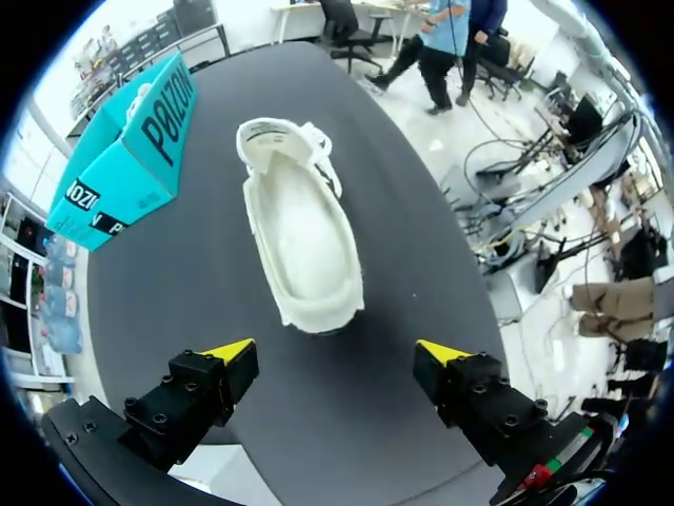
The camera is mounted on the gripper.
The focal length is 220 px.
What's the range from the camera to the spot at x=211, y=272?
256 millimetres
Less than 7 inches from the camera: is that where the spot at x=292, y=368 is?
no
